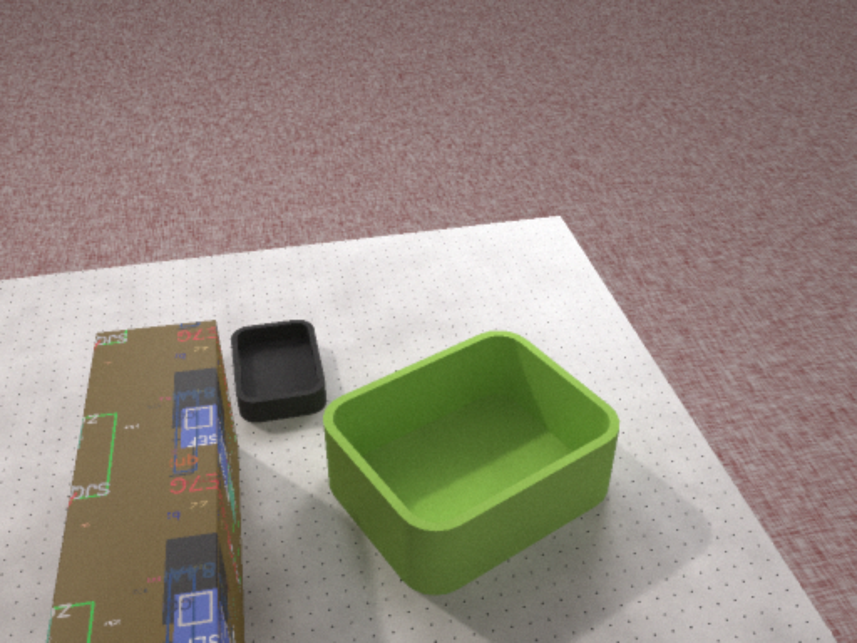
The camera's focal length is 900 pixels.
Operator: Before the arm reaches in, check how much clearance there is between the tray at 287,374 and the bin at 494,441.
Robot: approximately 5.7 cm
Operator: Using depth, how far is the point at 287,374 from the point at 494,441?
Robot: approximately 18.7 cm
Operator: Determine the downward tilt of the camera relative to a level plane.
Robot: approximately 38 degrees
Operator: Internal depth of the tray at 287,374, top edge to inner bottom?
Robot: approximately 1.7 cm
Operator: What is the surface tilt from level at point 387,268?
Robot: approximately 0 degrees
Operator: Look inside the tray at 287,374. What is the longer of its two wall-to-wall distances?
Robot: approximately 9.0 cm
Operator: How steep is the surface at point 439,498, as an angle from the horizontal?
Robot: approximately 0 degrees
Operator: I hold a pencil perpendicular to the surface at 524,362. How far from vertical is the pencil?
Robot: approximately 90 degrees
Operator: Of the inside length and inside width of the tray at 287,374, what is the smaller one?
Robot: approximately 6.1 cm
